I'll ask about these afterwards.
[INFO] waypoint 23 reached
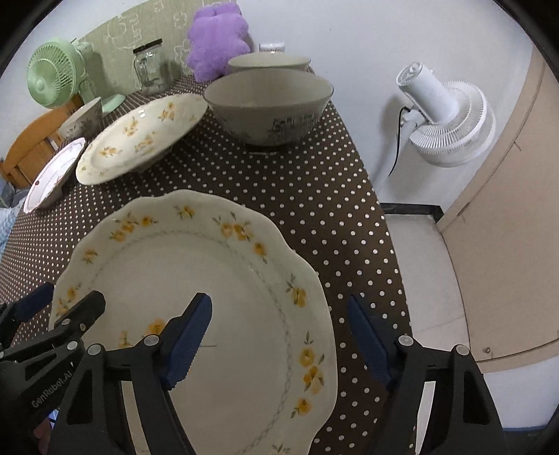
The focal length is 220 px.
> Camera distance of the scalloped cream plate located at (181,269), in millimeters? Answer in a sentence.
The range from the camera to the scalloped cream plate located at (181,269) is 146 mm.
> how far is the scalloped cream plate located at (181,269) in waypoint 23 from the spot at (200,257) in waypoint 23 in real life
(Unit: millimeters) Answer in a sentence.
In the real scene, the spot at (200,257) in waypoint 23 and the scalloped cream plate located at (181,269) in waypoint 23 are separated by 18 mm, point to point.
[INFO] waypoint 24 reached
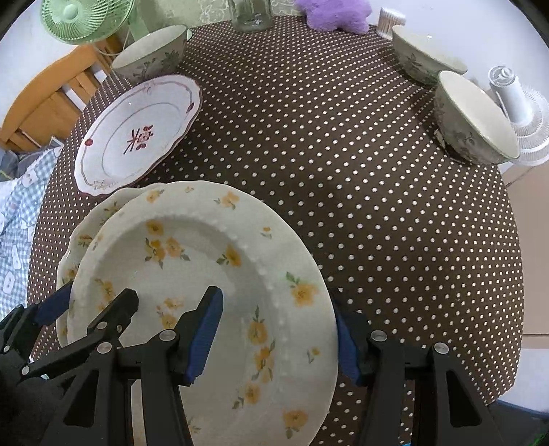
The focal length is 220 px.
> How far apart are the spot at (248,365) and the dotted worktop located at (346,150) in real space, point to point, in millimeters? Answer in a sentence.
The estimated distance from the dotted worktop located at (346,150) to the spot at (248,365) is 193 mm.
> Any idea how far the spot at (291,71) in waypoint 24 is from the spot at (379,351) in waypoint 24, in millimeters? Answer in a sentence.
From the spot at (291,71) in waypoint 24 to the spot at (379,351) in waypoint 24 it is 306 mm.
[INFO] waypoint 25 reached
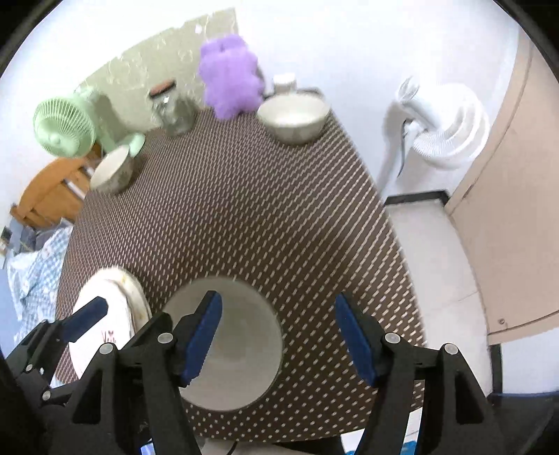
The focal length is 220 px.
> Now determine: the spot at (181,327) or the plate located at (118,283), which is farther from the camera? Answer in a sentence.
Between the spot at (181,327) and the plate located at (118,283), the more distant from the lens is the plate located at (118,283).
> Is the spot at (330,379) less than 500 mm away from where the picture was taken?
yes
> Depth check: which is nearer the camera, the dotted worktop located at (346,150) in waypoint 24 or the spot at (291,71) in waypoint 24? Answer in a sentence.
The dotted worktop located at (346,150) in waypoint 24 and the spot at (291,71) in waypoint 24 differ in depth, and the closer of them is the dotted worktop located at (346,150) in waypoint 24.
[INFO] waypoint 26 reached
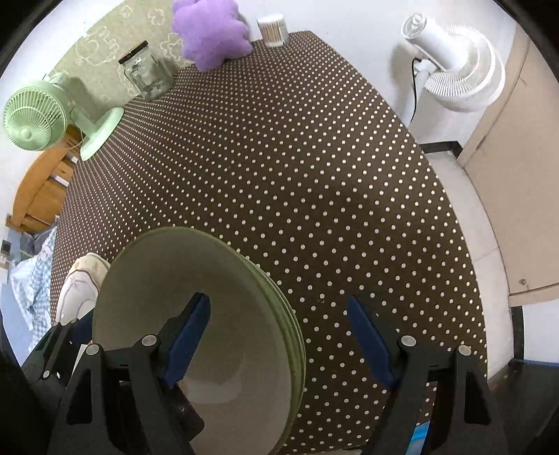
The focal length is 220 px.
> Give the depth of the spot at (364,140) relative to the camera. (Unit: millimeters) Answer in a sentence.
The distance between the lens and the spot at (364,140) is 201 mm.
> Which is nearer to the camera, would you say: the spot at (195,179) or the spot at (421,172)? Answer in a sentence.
Of the spot at (195,179) and the spot at (421,172), the camera is closer to the spot at (421,172).
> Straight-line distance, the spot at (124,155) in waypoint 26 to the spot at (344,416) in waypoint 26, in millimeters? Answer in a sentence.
The distance from the spot at (124,155) in waypoint 26 to the spot at (344,416) in waypoint 26 is 476 mm.
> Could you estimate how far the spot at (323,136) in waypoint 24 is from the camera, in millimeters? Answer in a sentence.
The camera's distance to the spot at (323,136) in waypoint 24 comes out to 204 mm.
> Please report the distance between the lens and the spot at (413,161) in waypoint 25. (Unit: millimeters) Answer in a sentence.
The camera's distance to the spot at (413,161) in waypoint 25 comes out to 810 mm.
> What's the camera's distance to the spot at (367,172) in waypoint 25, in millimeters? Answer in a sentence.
The range from the camera to the spot at (367,172) in waypoint 25 is 324 mm.
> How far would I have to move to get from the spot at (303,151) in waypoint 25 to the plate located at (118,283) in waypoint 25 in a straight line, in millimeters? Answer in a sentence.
A straight line from the spot at (303,151) in waypoint 25 to the plate located at (118,283) in waypoint 25 would be 369 mm long.
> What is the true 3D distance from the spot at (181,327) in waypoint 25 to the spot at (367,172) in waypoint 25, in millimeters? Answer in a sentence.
The spot at (181,327) in waypoint 25 and the spot at (367,172) in waypoint 25 sit about 343 mm from each other.
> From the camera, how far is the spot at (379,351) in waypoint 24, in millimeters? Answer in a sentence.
In camera coordinates, the spot at (379,351) in waypoint 24 has a depth of 63 mm.
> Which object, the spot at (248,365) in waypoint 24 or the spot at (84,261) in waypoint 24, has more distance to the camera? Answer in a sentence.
Comparing how far the spot at (248,365) in waypoint 24 and the spot at (84,261) in waypoint 24 are from the camera, the farther is the spot at (84,261) in waypoint 24.
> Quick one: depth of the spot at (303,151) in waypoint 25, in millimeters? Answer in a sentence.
Judging by eye, the spot at (303,151) in waypoint 25 is 363 mm from the camera.
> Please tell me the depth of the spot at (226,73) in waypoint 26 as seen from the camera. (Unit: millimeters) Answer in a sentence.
The spot at (226,73) in waypoint 26 has a depth from the camera of 304 mm.
